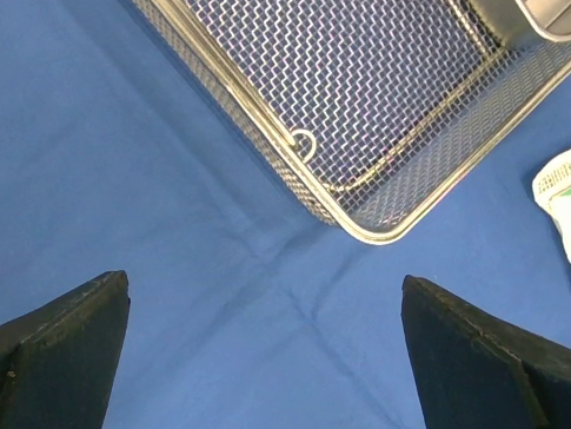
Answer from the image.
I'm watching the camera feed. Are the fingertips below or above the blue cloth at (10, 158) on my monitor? In the shot, the fingertips are below the blue cloth at (10, 158).
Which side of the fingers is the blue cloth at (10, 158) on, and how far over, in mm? It comes to 144 mm to the left.
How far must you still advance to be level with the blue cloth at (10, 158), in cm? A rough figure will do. Still 13 cm.
